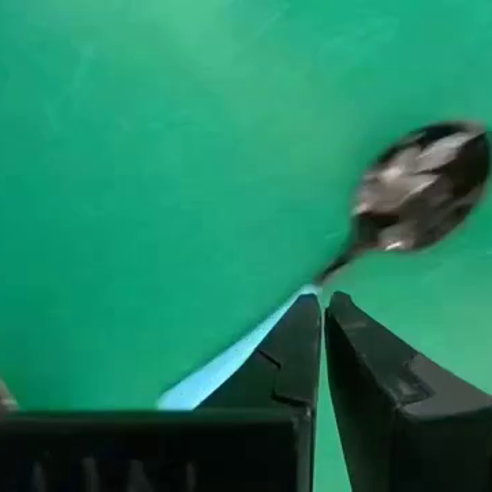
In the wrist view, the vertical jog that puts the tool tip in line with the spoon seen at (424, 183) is 1.7 centimetres up.
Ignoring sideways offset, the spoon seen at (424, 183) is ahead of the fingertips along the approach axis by 7.6 centimetres.
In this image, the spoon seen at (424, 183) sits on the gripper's right.
